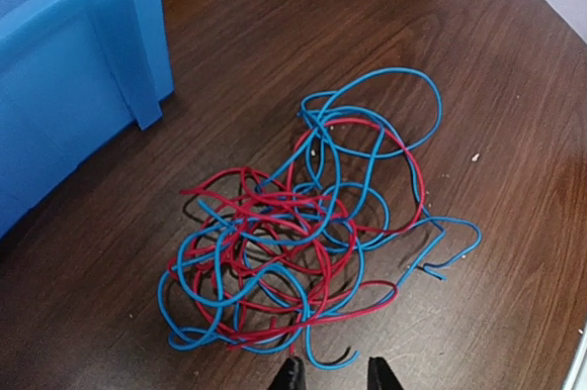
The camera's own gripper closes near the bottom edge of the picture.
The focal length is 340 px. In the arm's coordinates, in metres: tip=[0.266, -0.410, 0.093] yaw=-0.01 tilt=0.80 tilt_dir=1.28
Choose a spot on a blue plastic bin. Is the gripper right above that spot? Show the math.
Blue plastic bin: pixel (86, 67)
Where the gripper would land: (293, 346)
Error right in the picture ~ -0.107 m
Error up in the picture ~ 0.106 m
Picture right, in the arm's axes = (cos(yaw), sin(yaw)) = (cos(-0.01), sin(-0.01)) = (1.000, -0.010)
Picture up, in the arm's axes = (-sin(yaw), cos(yaw)) = (0.010, 1.000)
Move = error right * picture right + error up * picture up = -0.107 * (1.000, -0.010) + 0.106 * (0.010, 1.000) = (-0.106, 0.107) m
Target = tip + move = (0.266, -0.410) + (-0.106, 0.107) = (0.160, -0.303) m
Length of the move = sqrt((-0.106)**2 + 0.107**2) = 0.151 m
Lined up (within 0.02 m)? 0.151 >= 0.02, so no
